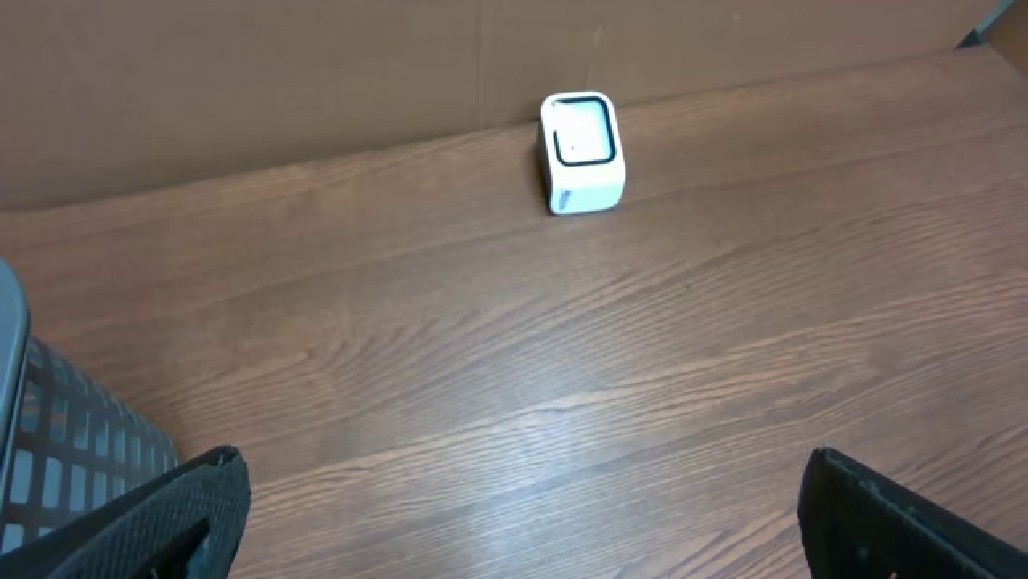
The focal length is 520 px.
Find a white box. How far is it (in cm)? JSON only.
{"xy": [580, 139], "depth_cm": 60.7}
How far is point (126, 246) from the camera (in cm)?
58.2
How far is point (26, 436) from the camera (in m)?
0.262
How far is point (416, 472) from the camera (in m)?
0.495
